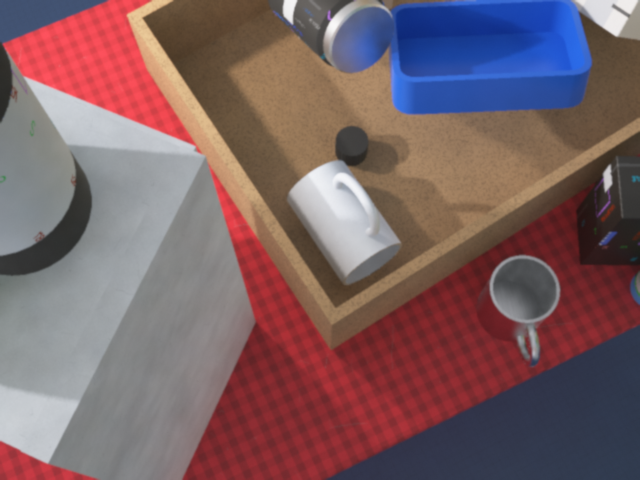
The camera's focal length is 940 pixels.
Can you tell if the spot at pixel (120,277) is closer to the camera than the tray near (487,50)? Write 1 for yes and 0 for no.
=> 1
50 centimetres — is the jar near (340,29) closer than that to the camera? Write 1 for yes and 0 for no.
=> 0
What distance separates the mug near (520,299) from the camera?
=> 101.6 centimetres
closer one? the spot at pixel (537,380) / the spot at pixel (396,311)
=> the spot at pixel (396,311)
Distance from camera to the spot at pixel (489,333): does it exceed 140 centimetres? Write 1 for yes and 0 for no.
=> 0
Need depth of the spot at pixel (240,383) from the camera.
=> 99.3 centimetres
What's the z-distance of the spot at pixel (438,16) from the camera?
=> 100.5 centimetres
